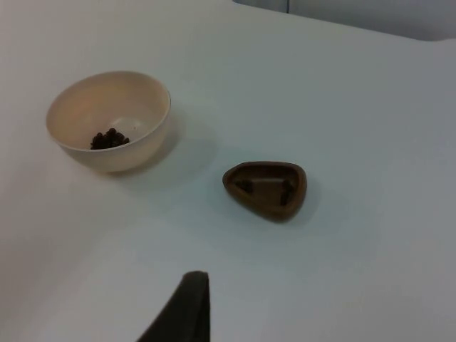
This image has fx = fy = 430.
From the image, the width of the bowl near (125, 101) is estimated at 14 cm.
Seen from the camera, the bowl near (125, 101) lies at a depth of 58 cm.
